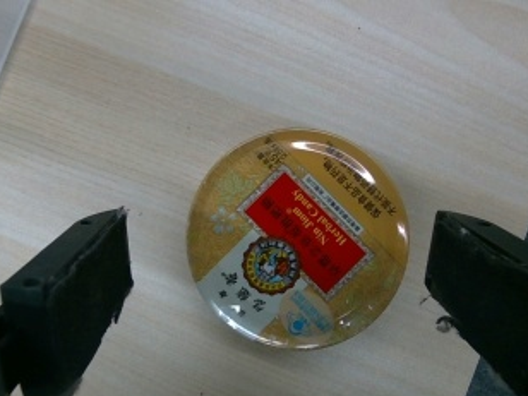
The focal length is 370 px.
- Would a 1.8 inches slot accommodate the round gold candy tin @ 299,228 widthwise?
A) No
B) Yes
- A
